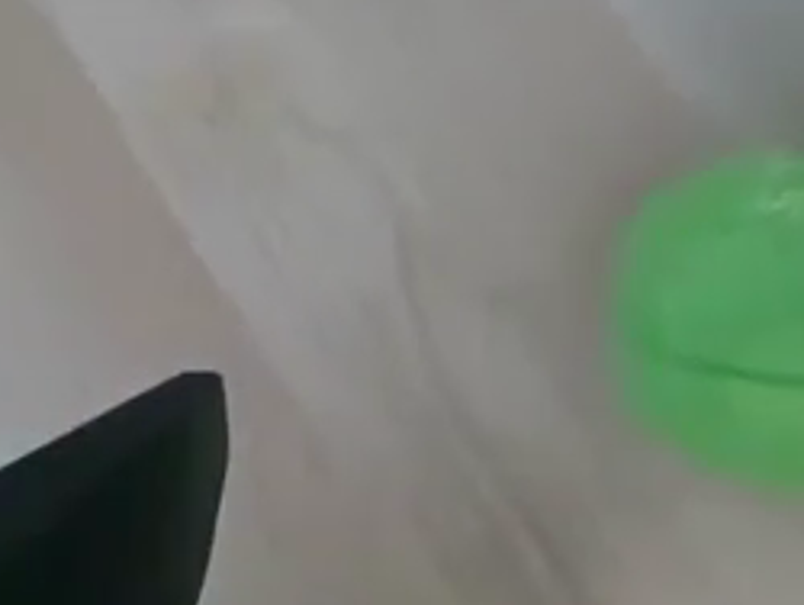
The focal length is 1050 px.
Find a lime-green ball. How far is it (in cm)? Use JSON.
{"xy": [779, 313], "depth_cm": 13.6}
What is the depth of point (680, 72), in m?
0.174
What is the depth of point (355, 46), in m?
0.192
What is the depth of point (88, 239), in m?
0.215
